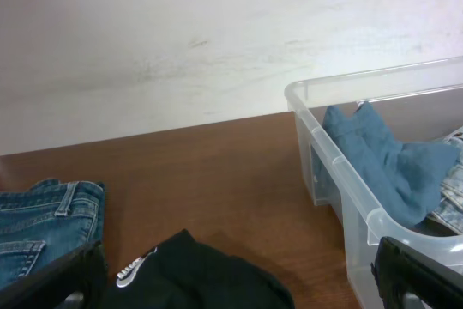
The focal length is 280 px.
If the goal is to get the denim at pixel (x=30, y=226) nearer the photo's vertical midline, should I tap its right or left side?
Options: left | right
left
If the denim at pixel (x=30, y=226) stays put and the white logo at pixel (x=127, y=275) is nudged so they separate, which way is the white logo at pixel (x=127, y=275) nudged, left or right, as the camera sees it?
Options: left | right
right
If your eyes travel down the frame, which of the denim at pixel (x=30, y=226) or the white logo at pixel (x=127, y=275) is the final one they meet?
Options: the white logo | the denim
the white logo
